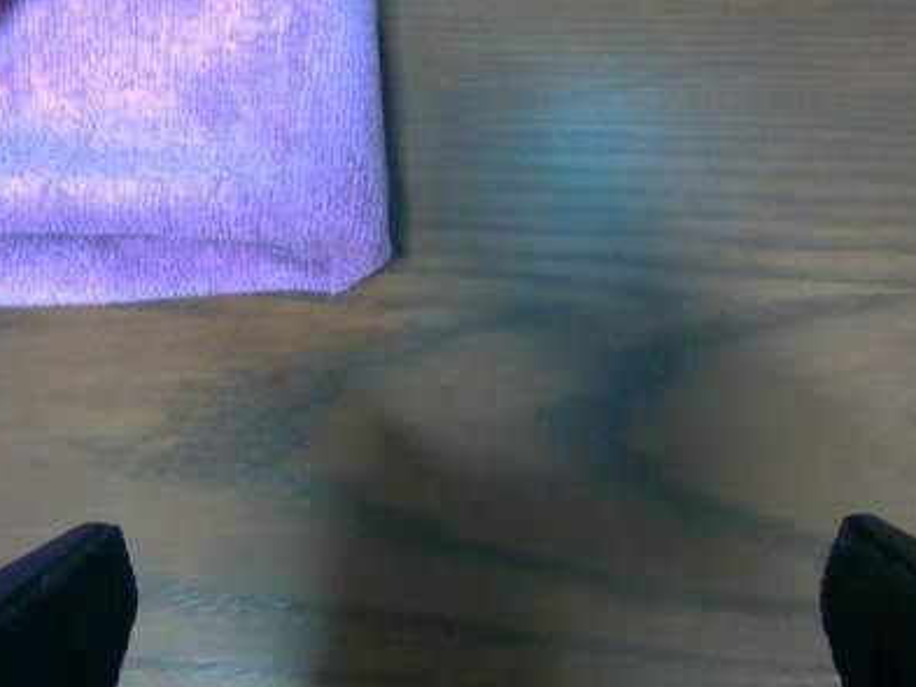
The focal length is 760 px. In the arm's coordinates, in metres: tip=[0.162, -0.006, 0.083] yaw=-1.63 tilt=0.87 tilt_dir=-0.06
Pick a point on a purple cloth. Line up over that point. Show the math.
Purple cloth: pixel (99, 145)
Spot straight below the gripper: (457, 589)
Gap right in the picture ≈ -0.095 m
Gap up in the picture ≈ 0.106 m
Picture right, in the arm's axes = (cos(yaw), sin(yaw)) = (cos(-1.63), sin(-1.63)) = (-0.059, -0.998)
Picture up, in the arm's axes = (-sin(yaw), cos(yaw)) = (0.998, -0.059)
Move = gap right × picture right + gap up × picture up = -0.095 × (-0.059, -0.998) + 0.106 × (0.998, -0.059) = (0.111, 0.089) m
New position = tip + move = (0.162, -0.006) + (0.111, 0.089) = (0.273, 0.083) m
Length of the move = √(0.111² + 0.089²) = 0.142 m
Lined up before moving (within 0.02 m)? 0.142 ≥ 0.02, so no
